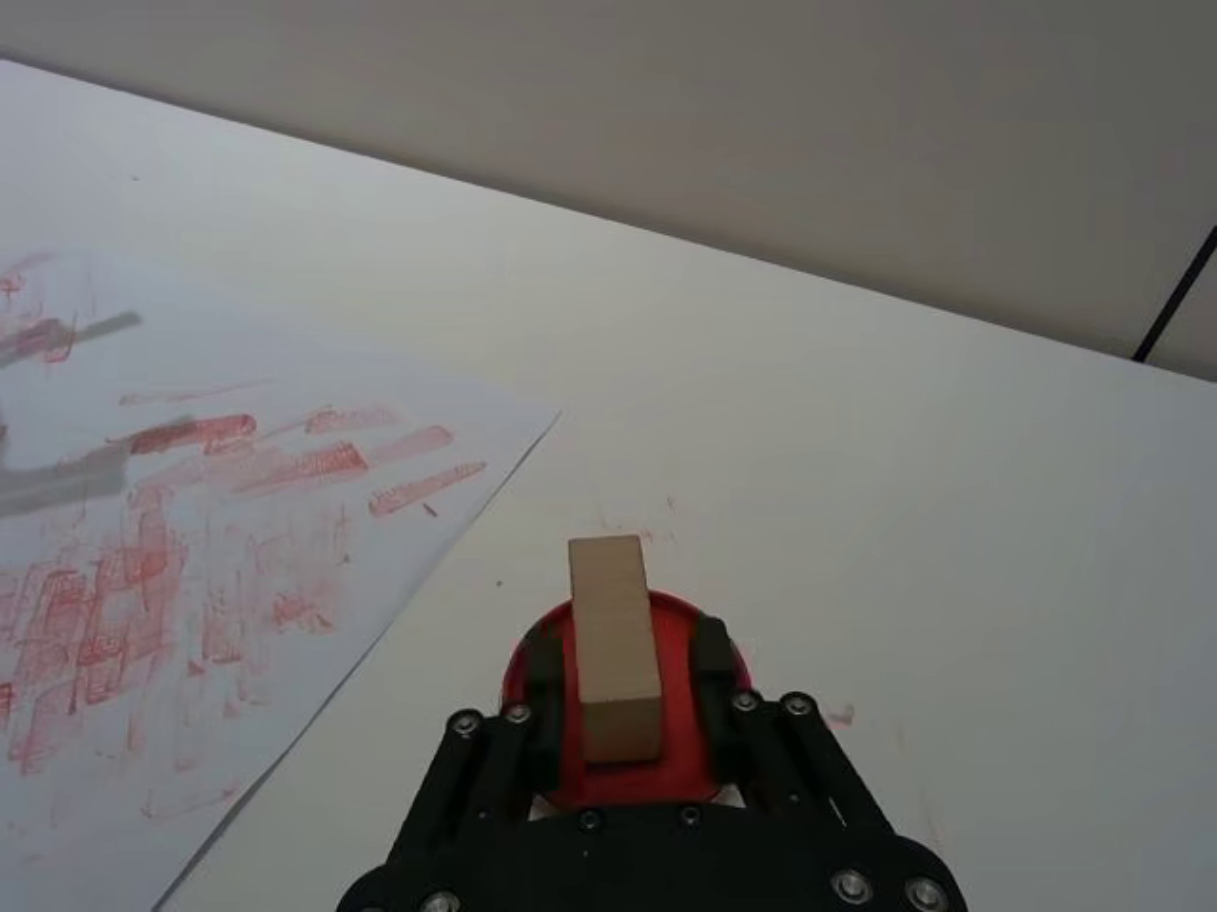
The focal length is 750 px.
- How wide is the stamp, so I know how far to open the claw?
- 16 mm
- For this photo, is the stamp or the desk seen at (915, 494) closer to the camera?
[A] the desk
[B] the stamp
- [B]
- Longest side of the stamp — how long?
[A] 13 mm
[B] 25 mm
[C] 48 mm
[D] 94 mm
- [C]
